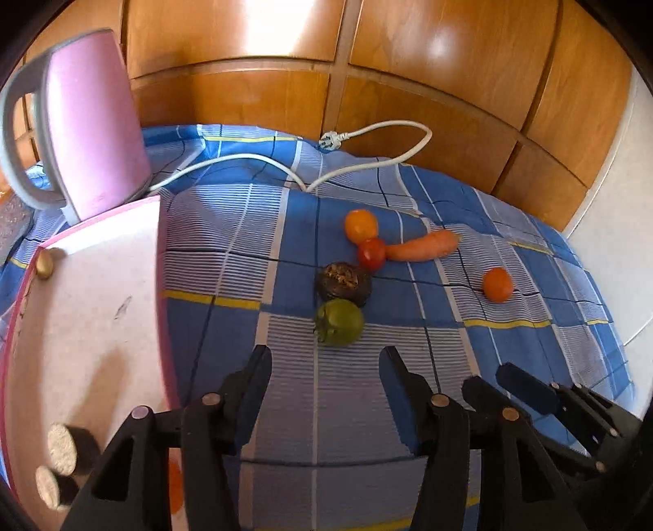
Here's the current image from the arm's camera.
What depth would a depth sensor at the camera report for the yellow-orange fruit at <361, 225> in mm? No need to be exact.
Maybe 231mm.
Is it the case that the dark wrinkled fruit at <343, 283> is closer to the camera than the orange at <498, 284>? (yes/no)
yes
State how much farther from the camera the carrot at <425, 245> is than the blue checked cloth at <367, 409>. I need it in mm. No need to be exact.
93mm, approximately.
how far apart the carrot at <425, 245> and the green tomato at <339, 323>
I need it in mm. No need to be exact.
About 140mm.
